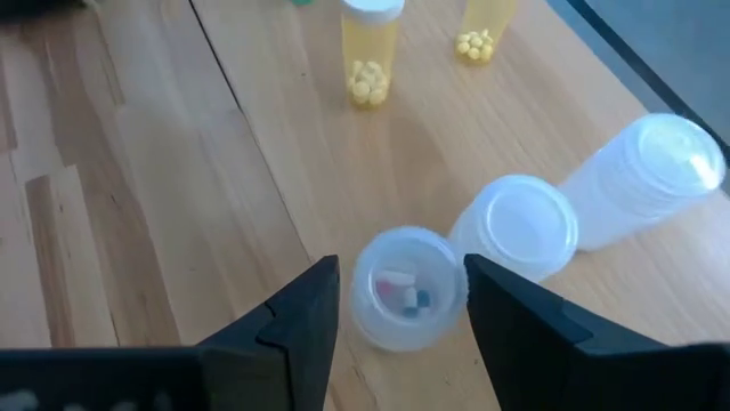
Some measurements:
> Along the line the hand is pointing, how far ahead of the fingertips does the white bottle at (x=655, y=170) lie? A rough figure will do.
Approximately 2 centimetres.
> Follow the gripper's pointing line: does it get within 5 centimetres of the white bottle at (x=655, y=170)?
No.
